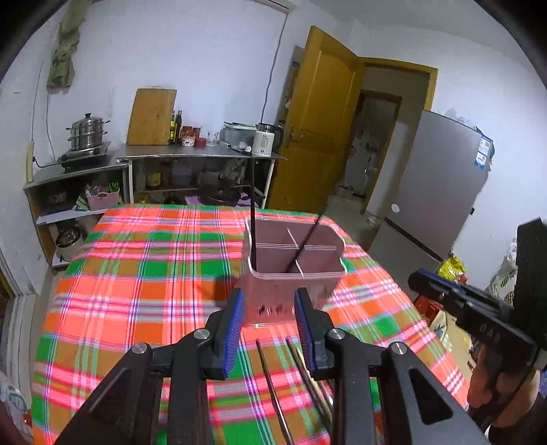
Point <359, 90> and point <422, 341>: which of them is farther from the lens? -> point <359, 90>
dist point <422, 341> to point <359, 90>? -> 2.283 m
Which is farther away in this picture, point <413, 115> or point <144, 79>? -> point <413, 115>
How much is the distance from point <339, 300> to point <144, 79>? -> 1.750 m
